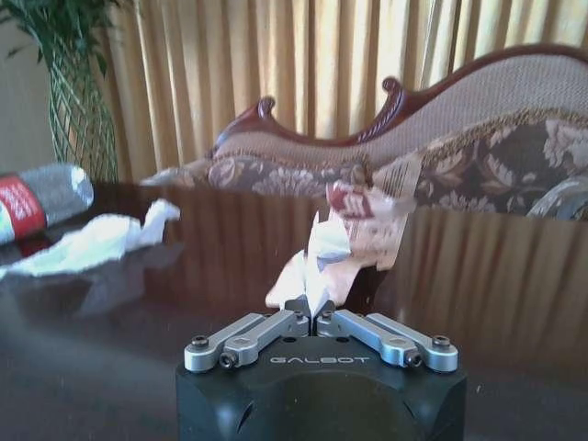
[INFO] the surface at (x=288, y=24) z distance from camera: 203 cm.
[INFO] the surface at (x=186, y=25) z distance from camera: 220 cm.
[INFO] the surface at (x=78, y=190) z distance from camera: 43 cm.
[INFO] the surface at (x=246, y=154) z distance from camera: 155 cm.
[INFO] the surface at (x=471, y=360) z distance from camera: 21 cm.
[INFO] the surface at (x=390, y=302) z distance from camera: 27 cm.
